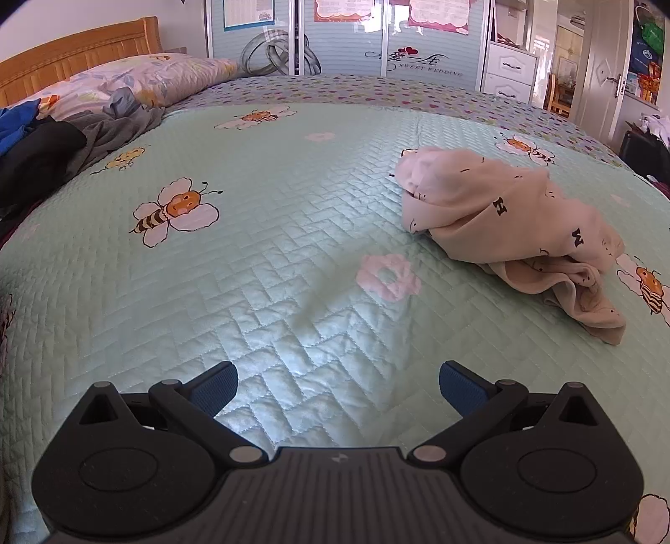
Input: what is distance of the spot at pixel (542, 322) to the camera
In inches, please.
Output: 8.1 in, roughly.
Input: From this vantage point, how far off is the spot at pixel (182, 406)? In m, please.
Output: I'd estimate 0.077 m.
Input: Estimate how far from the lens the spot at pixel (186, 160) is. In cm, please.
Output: Around 43.8 cm.
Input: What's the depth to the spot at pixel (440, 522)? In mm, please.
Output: The spot at pixel (440, 522) sits about 40 mm away.
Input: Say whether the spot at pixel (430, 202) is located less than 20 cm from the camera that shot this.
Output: No
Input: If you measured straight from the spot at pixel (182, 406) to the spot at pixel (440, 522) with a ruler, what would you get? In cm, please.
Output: Approximately 7.2 cm.
